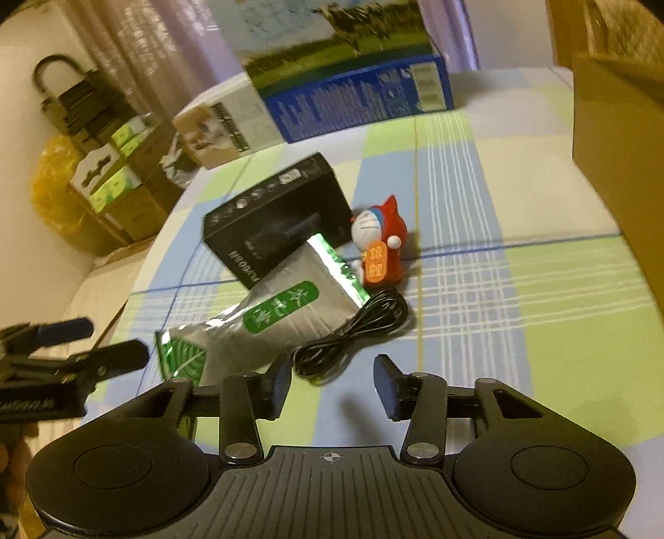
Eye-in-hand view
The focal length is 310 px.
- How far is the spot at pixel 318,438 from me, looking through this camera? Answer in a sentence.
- From the viewpoint of this photo, the spot at pixel 318,438 is 0.197 meters away.
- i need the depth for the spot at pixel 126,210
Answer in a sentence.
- Relative to the camera, the spot at pixel 126,210 sits at a depth of 1.017 meters.
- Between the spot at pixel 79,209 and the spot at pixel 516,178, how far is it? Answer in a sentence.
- The straight-line distance between the spot at pixel 516,178 and the spot at pixel 79,209 is 1.623 meters.
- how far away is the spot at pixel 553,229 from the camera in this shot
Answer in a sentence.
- From the viewpoint of this photo, the spot at pixel 553,229 is 0.218 meters away.
